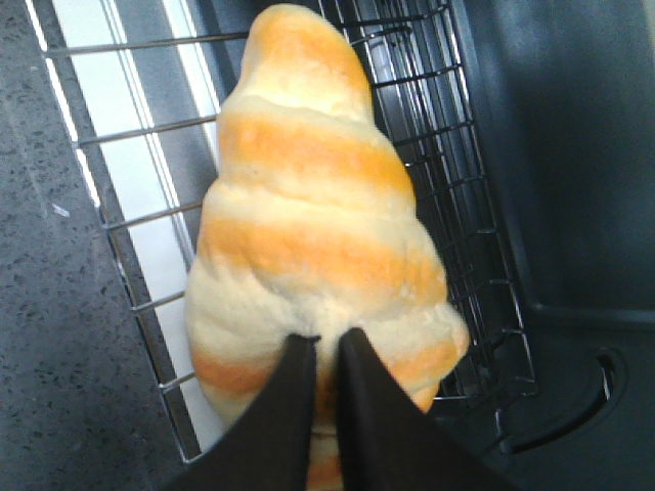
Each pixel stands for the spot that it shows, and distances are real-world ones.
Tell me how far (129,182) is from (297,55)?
0.245 feet

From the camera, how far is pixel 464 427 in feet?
0.902

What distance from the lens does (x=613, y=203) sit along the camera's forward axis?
298mm

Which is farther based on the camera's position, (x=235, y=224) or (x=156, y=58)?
(x=156, y=58)

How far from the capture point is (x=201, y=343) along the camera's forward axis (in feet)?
0.393

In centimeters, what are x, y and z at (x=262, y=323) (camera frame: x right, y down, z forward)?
(-1.6, 2.0, 11.4)

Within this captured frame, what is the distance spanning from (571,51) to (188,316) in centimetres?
25.7

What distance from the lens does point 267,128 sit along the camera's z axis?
123mm

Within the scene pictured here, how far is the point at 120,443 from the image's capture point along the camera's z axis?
0.200 metres

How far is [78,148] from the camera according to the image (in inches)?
7.58

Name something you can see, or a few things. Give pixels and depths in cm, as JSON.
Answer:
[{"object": "bread", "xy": [308, 206], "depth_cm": 11.8}, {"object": "rack", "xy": [450, 154], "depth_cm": 28.8}]

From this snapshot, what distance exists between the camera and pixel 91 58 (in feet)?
0.537

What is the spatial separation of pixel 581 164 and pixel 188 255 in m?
0.235

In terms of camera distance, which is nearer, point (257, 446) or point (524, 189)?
point (257, 446)

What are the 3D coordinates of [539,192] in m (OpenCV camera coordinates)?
(0.130, -0.026, 0.315)

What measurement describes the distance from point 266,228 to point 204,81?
3.64 inches

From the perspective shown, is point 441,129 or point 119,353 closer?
point 119,353

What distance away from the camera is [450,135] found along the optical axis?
0.288 metres
